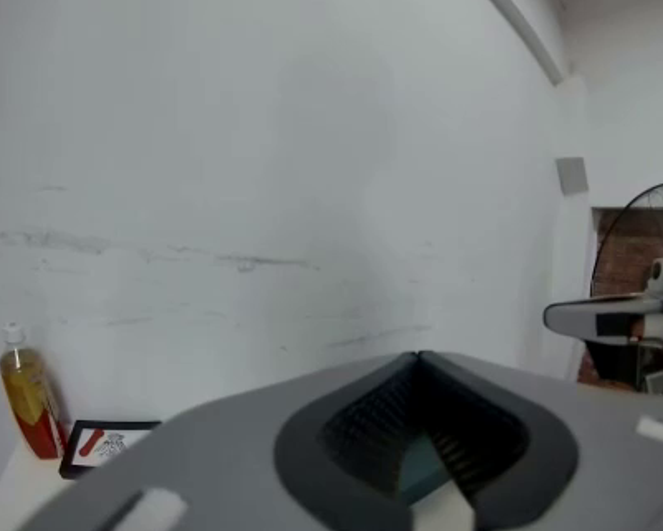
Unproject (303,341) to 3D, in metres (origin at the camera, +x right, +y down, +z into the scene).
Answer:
(-0.051, 0.132, 0.444)

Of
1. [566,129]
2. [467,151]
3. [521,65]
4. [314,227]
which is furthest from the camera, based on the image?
[566,129]

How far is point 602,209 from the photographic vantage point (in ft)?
2.509

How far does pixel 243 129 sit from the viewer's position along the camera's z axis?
1.140 feet

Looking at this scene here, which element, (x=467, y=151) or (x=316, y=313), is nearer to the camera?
(x=316, y=313)

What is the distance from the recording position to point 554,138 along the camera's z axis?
788 millimetres

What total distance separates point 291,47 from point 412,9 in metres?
0.363

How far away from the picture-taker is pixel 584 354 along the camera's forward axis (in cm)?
90.3

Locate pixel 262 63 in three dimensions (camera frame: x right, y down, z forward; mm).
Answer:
(-129, -308, 331)

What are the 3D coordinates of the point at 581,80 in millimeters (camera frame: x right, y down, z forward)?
(1251, -987, 657)

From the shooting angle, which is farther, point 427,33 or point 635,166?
point 635,166

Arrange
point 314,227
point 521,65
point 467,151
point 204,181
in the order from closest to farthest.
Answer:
point 204,181, point 314,227, point 467,151, point 521,65

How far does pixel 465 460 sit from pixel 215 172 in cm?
40.1

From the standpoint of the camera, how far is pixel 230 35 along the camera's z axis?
0.301 meters

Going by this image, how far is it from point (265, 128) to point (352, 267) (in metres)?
0.275

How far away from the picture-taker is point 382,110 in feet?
1.403

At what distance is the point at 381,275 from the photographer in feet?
1.607

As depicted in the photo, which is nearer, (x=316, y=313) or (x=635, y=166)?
(x=316, y=313)

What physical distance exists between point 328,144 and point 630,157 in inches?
56.93

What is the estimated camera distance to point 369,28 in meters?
0.379

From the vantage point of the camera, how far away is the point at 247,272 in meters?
0.390

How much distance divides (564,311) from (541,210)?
94.7cm

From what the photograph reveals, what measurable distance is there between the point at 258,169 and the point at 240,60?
0.578 ft
